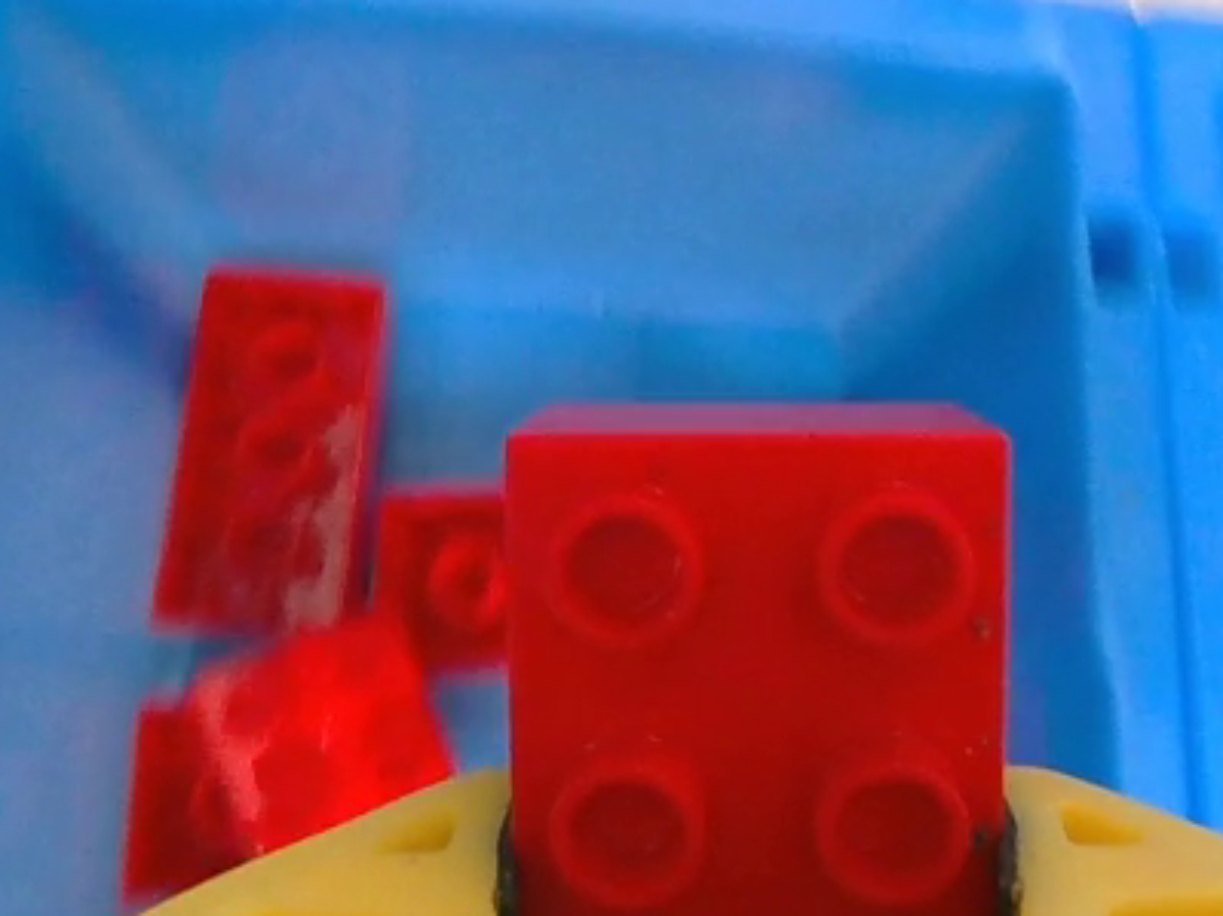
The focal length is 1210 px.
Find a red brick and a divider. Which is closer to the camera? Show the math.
Red brick: pixel (755, 641), depth ≈ 7.2 cm
Divider: pixel (1132, 271), depth ≈ 15.5 cm
Compare the depths: 7.2 < 15.5
Answer: red brick
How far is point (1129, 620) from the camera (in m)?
0.14
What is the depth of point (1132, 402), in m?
0.15
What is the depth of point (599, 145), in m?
0.18
